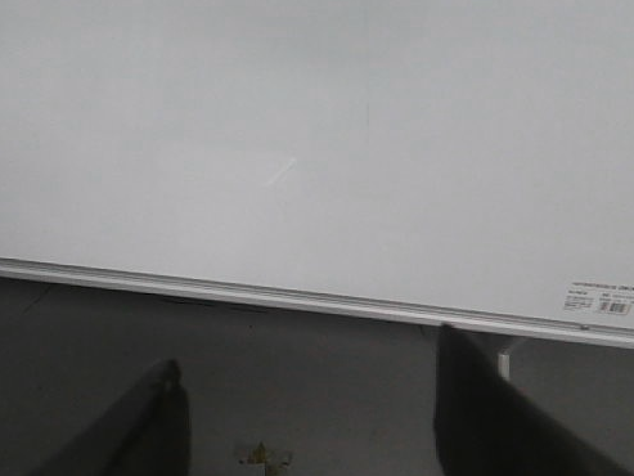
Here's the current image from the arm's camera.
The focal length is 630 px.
[request] Is the spot at x=452, y=34 farther from the camera than the spot at x=40, y=228? Yes or no?
[reply] no
[request] Is the spot at x=340, y=399 farther from the camera than the spot at x=121, y=13? Yes or no?
[reply] yes
[request] What's the camera depth reading for the spot at x=235, y=144?
[reply] 40.4 cm
[request] What's the depth of the spot at x=103, y=84 in this frame?
[reply] 39.0 cm
[request] More than 80 cm between the camera and the spot at x=369, y=82? Yes or no?
[reply] no
[request] distance the spot at x=369, y=82 and the spot at x=340, y=399
[reply] 84.1 cm
